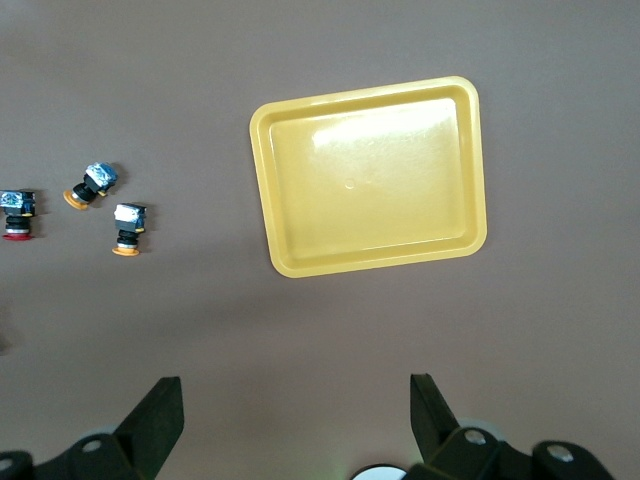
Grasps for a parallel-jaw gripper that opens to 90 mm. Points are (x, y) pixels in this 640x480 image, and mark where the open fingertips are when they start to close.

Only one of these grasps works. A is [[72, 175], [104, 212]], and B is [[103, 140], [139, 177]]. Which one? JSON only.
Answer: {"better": "A", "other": "misses"}

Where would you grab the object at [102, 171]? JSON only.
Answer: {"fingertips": [[77, 167], [113, 207]]}

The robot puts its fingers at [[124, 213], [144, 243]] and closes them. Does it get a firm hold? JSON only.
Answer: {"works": false, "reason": "finger_hits_object"}

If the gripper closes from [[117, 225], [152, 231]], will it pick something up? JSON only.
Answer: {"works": true}

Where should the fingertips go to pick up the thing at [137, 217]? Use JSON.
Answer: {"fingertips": [[110, 223], [158, 233]]}

